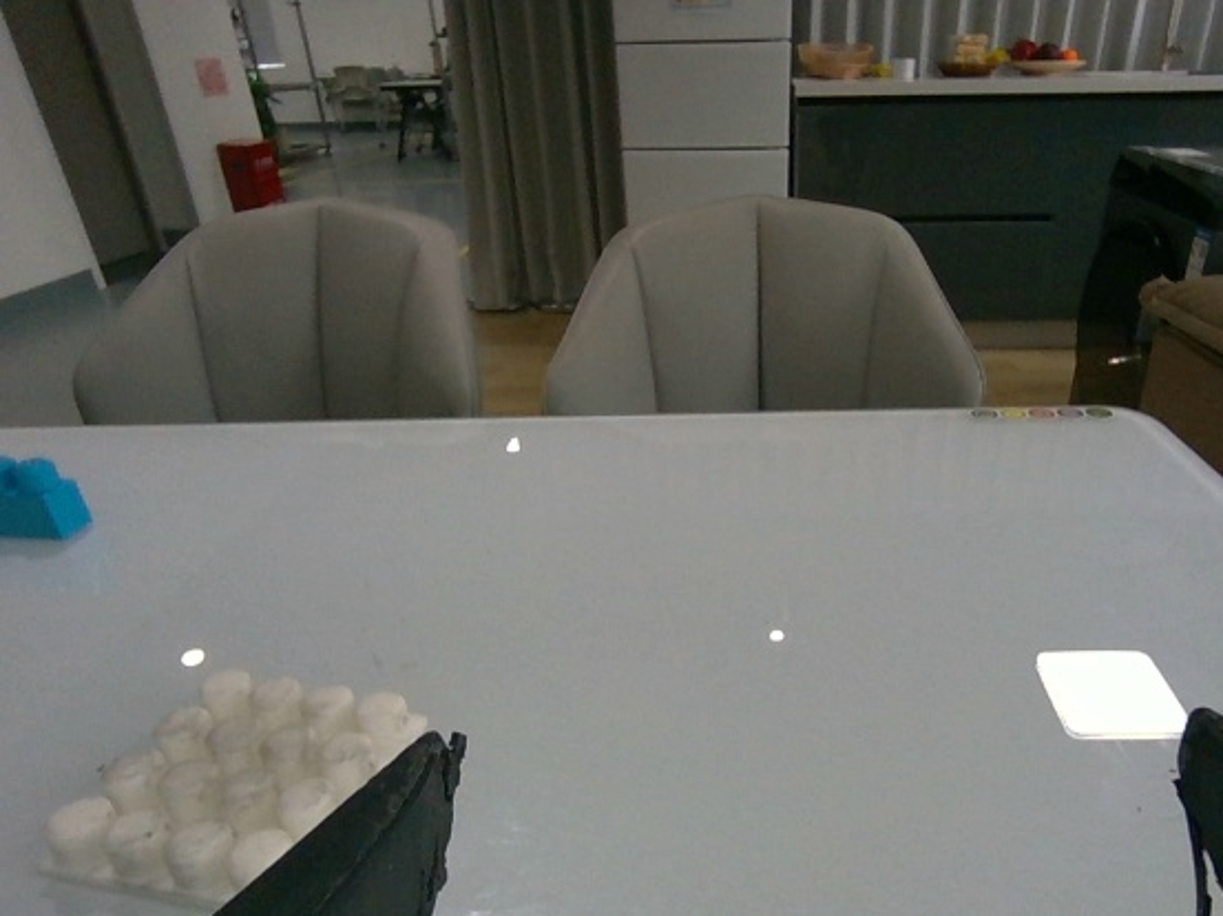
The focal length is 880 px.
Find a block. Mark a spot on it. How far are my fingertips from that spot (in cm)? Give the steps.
Where the fingertips would meet: at (778, 739), depth ~ 10.0 cm
Block: at (40, 503), depth ~ 67.5 cm
Forward = object depth - fingertip depth = 67.5 - 10.0 = 57.5 cm
Right of the fingertips ~ -52.5 cm
Down from the fingertips ~ -5.2 cm
Total distance = sqrt(forward**2 + right**2 + down**2) = sqrt(57.5**2 + (-52.5)**2 + (-5.2)**2) = 78.0 cm
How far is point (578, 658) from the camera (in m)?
0.548
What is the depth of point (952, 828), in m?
0.424
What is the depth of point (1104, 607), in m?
0.588
